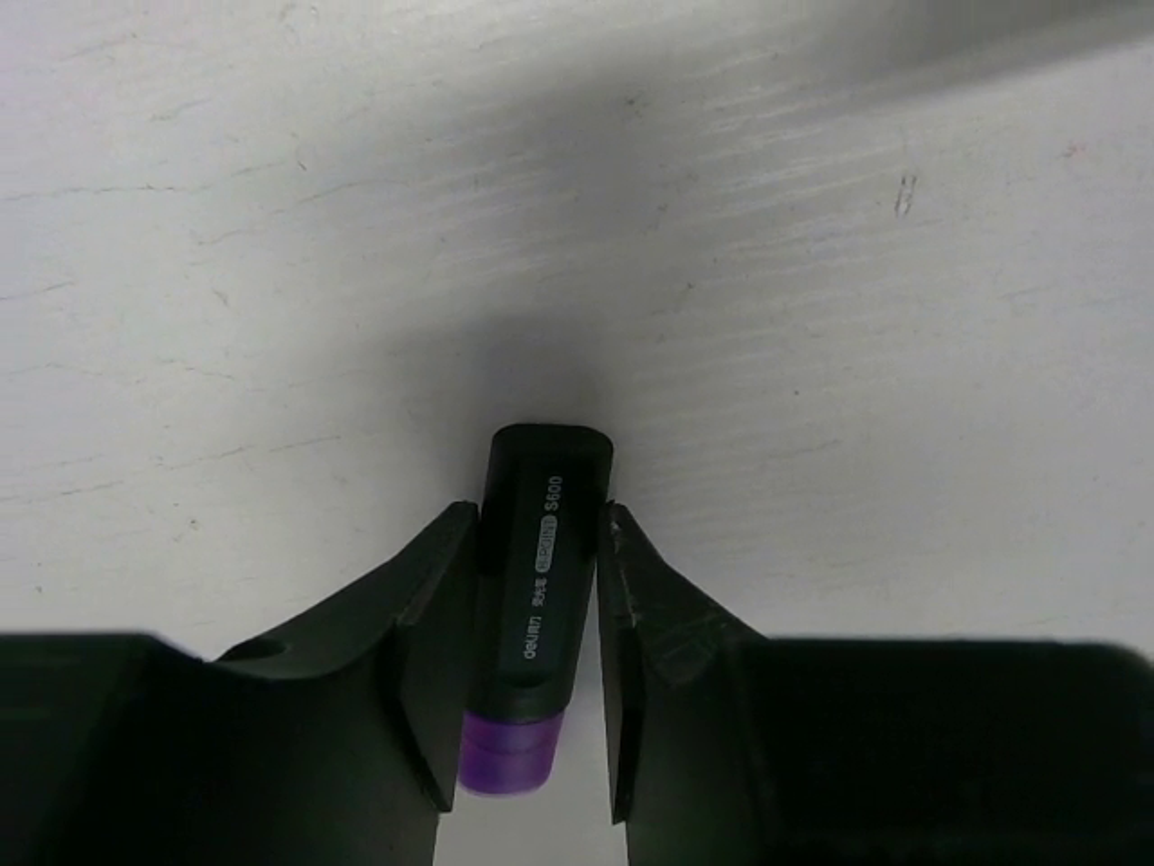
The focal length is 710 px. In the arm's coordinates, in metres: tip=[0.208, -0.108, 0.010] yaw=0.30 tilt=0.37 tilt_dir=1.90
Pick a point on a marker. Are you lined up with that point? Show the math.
Marker: pixel (538, 598)
Spot straight below the gripper: (538, 519)
Error right in the picture ≈ 0.001 m
Error up in the picture ≈ -0.012 m
Picture right, in the arm's axes = (cos(yaw), sin(yaw)) = (cos(0.30), sin(0.30)) = (0.955, 0.296)
Picture up, in the arm's axes = (-sin(yaw), cos(yaw)) = (-0.296, 0.955)
Move = error right × picture right + error up × picture up = 0.001 × (0.955, 0.296) + (-0.012) × (-0.296, 0.955) = (0.005, -0.011) m
Target = tip + move = (0.208, -0.108) + (0.005, -0.011) = (0.213, -0.119) m
Length of the move = √(0.005² + (-0.011)²) = 0.012 m
Lined up (within 0.02 m)? 0.012 < 0.02, so yes
